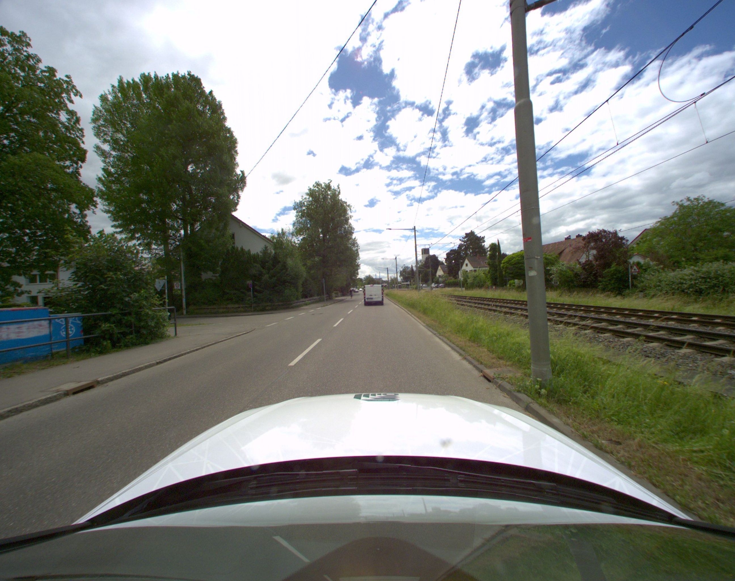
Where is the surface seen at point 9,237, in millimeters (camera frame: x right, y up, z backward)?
(-25543, 3564, -19353)

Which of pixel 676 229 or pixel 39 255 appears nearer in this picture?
pixel 39 255

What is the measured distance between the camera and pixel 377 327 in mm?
10721

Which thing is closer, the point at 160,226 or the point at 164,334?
the point at 164,334

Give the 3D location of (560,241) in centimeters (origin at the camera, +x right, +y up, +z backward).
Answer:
(3472, 857, -5092)

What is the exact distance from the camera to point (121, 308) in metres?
8.95

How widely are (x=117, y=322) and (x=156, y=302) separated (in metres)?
1.46

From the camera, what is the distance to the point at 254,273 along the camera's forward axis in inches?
1055

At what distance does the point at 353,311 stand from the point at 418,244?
19901 mm

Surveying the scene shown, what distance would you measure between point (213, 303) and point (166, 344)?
18.6 m

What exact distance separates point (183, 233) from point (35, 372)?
71.2 feet

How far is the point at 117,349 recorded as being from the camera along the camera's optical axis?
8317mm

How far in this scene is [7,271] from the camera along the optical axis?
647 inches

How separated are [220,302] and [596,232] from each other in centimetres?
3578

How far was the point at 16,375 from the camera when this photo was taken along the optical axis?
19.4 ft

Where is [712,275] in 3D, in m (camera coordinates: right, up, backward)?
(20.61, 0.80, -16.70)

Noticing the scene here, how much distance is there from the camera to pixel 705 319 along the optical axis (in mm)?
9528

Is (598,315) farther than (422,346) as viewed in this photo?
Yes

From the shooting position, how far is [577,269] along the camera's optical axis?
27989 mm

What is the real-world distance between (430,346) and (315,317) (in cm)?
1058

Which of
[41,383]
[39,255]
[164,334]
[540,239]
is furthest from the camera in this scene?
[39,255]

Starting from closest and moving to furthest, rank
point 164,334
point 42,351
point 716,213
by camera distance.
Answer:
point 42,351 → point 164,334 → point 716,213

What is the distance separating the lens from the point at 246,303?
83.6 feet
